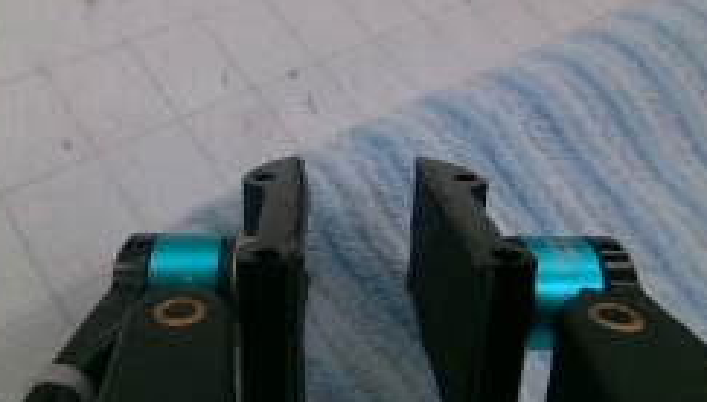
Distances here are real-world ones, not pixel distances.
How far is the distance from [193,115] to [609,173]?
0.10 meters

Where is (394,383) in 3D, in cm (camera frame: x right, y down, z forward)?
(0.6, 2.8, 9.9)

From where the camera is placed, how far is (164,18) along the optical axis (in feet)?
0.47

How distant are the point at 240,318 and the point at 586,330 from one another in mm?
38

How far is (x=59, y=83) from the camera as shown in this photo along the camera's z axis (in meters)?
0.13

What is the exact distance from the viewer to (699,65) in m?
0.20

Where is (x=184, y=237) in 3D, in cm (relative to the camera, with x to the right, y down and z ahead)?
(-2.2, 0.5, 8.2)

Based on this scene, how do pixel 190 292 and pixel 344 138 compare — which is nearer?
pixel 190 292

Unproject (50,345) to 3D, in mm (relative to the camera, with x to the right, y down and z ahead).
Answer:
(-50, 24, 101)

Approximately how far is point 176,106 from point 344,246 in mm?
53

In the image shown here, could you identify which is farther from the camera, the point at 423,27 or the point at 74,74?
the point at 423,27

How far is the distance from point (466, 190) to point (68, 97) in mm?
85

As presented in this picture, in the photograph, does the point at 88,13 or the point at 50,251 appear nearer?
the point at 50,251

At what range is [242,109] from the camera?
0.456ft

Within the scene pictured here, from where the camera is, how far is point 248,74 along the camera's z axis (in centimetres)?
14.5

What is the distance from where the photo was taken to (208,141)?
13.2cm

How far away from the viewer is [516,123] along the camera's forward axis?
0.15 meters

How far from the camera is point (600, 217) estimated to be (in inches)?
5.91

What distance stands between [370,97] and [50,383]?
108 mm

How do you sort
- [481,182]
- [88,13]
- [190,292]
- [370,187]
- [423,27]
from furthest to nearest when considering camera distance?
[423,27]
[88,13]
[370,187]
[481,182]
[190,292]

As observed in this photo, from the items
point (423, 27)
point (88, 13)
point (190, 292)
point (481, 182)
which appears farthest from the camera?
point (423, 27)

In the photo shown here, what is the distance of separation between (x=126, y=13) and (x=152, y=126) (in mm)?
33

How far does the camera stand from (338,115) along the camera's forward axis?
5.80 inches
